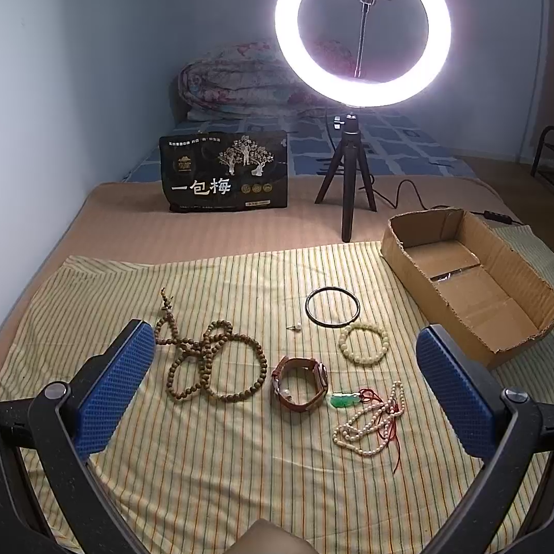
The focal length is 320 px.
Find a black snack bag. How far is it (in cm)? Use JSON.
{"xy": [207, 170], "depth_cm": 55.4}
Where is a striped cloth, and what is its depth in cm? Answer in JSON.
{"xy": [190, 471], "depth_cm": 22.2}
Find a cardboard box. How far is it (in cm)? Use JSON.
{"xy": [465, 278], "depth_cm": 41.6}
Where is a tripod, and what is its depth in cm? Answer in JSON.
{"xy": [351, 150], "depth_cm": 48.8}
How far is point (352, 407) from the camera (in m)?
0.279
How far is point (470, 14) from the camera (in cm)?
126.6
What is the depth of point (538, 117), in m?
1.567
